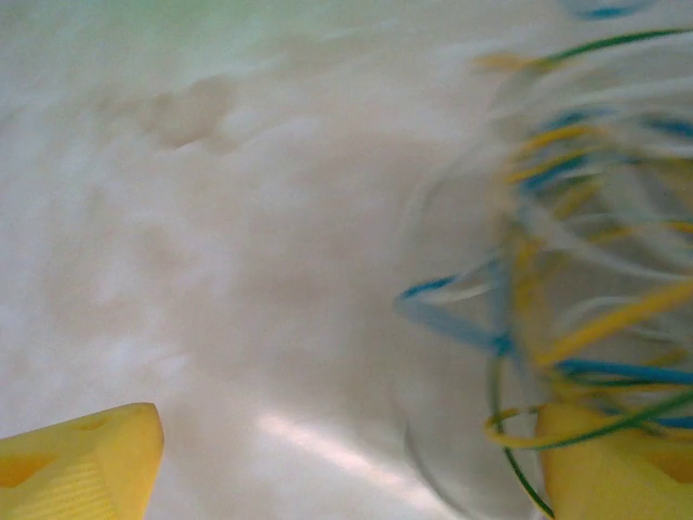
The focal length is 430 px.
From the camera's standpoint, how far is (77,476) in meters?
0.07

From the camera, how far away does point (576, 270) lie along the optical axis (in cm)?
10.2

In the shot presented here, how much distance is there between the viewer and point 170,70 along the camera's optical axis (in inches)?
6.37

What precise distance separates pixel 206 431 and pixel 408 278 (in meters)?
0.09

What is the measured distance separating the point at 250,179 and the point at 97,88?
94 mm

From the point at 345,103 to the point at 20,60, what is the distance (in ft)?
0.59

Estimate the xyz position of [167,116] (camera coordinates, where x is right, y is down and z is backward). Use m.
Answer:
(-0.068, -0.056, -0.161)

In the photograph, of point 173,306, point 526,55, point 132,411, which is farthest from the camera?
point 173,306

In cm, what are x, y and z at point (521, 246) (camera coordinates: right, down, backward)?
(4.4, -0.5, -10.7)

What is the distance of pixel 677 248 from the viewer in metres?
0.09

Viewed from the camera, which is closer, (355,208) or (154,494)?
(355,208)

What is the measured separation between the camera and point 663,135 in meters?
0.10

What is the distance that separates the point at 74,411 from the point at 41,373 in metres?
0.03

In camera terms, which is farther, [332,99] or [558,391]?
[332,99]

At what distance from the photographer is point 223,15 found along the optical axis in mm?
152

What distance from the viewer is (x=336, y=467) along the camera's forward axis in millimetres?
124

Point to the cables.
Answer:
(574, 218)

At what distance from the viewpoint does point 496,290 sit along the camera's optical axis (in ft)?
0.36
